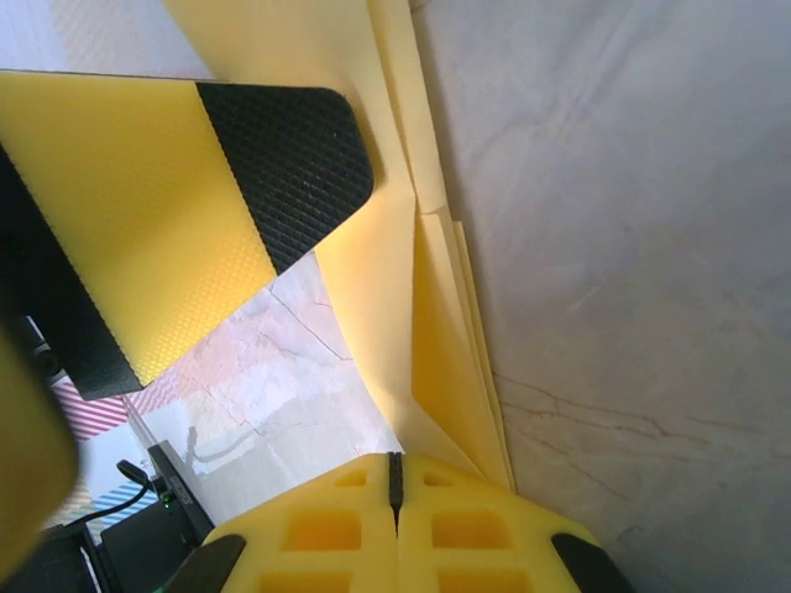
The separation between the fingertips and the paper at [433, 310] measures 1.6 in.
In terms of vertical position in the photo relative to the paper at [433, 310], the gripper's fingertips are further down.
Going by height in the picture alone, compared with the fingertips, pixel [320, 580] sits lower.
